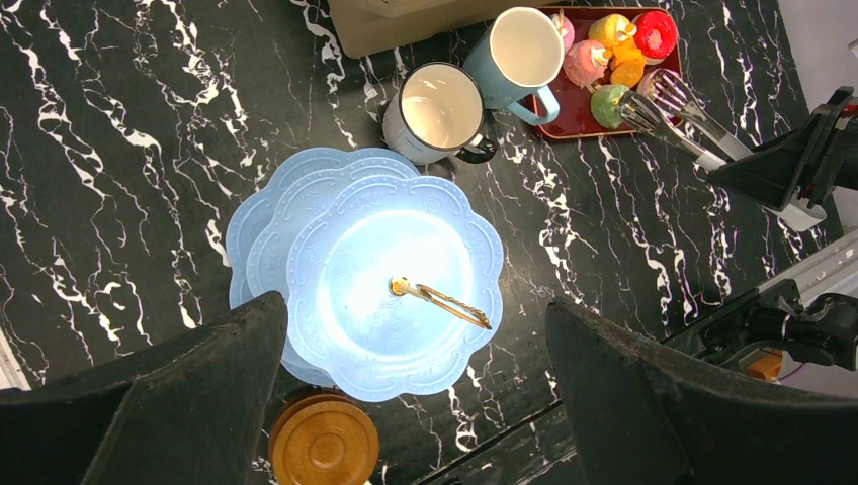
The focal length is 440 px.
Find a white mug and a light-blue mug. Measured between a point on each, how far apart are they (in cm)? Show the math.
White mug: pixel (433, 116), depth ≈ 42.6 cm
Light-blue mug: pixel (513, 63), depth ≈ 43.8 cm
Offset across the image ≈ 9.9 cm
Depth offset = 43.8 - 42.6 = 1.2 cm
Total distance = √(offset across the image² + depth offset²) = √(9.9² + 1.2²) = 10.0 cm
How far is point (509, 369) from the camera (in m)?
0.55
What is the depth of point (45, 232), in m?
0.42
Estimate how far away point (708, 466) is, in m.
0.07
